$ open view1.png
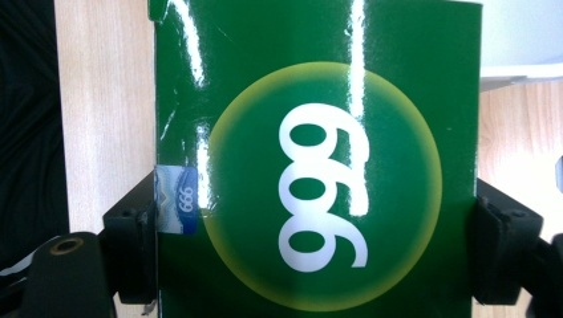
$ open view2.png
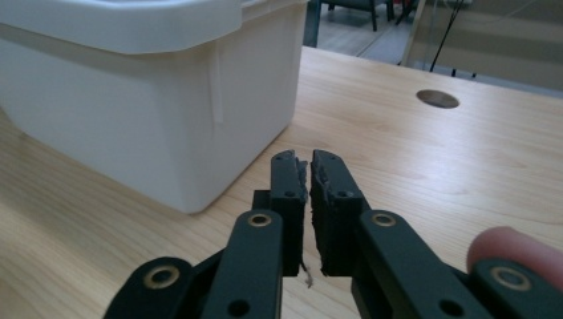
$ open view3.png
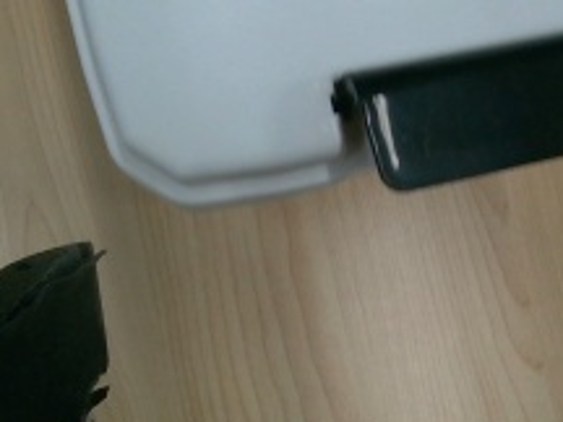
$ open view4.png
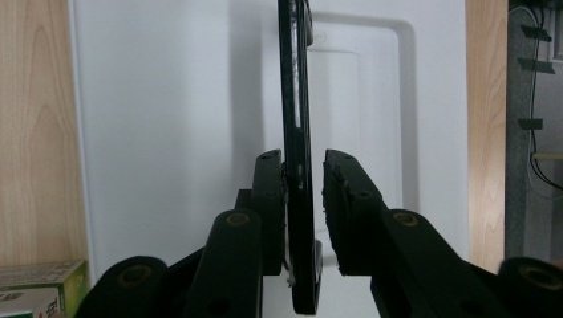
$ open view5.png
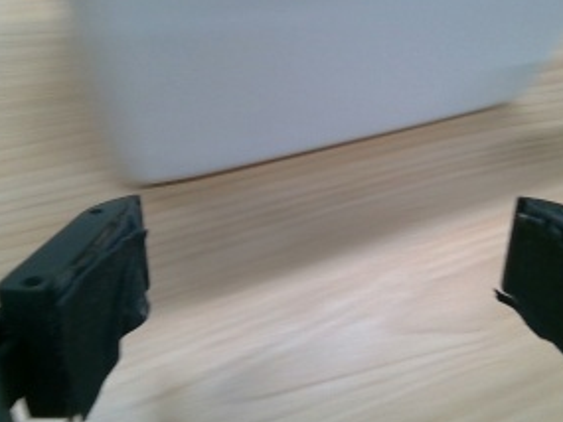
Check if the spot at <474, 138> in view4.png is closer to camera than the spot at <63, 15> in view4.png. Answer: No
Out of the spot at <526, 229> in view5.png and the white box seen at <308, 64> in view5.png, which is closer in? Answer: The closer one is the spot at <526, 229> in view5.png.
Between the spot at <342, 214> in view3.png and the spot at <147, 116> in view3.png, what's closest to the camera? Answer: Looks like the spot at <147, 116> in view3.png.
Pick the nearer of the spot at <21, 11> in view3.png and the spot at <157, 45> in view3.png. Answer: It's the spot at <157, 45> in view3.png.
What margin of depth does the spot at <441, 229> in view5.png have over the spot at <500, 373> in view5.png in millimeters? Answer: About 36 millimeters further away.
